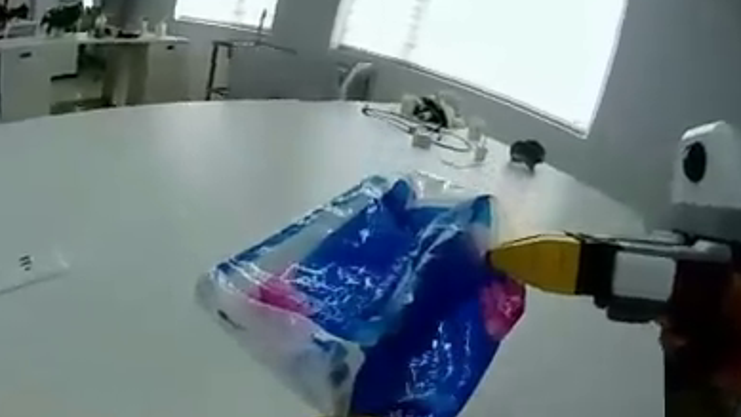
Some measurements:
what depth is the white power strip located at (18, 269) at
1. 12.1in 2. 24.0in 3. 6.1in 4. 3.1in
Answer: 1
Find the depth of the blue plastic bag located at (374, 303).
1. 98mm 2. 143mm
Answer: 2
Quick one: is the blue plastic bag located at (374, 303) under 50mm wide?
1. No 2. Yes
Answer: 1
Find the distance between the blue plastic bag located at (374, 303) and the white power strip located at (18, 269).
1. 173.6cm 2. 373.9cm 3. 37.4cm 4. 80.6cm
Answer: 3
